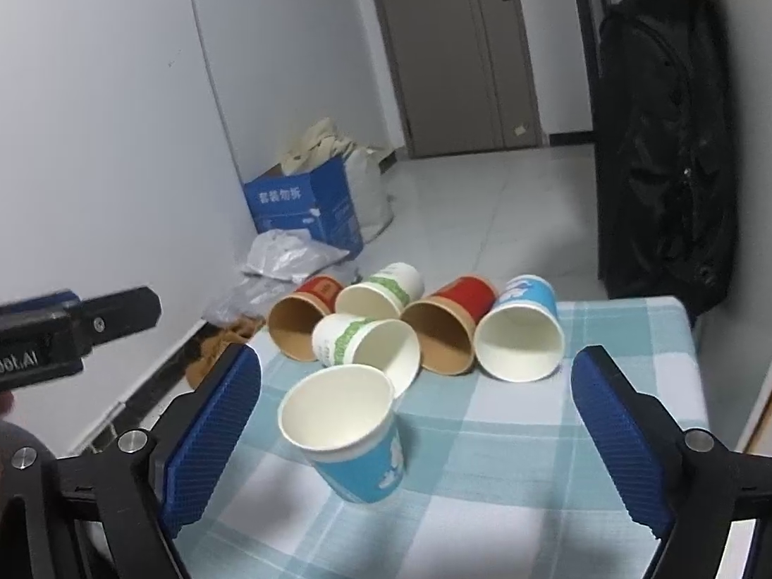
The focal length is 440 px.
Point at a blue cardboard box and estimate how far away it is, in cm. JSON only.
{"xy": [314, 202], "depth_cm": 134.3}
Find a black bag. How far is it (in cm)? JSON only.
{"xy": [666, 135], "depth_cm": 37.7}
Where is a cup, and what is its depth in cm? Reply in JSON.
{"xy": [337, 415], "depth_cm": 25.6}
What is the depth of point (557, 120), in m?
2.36
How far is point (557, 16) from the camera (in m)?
2.09
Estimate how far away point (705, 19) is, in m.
0.35
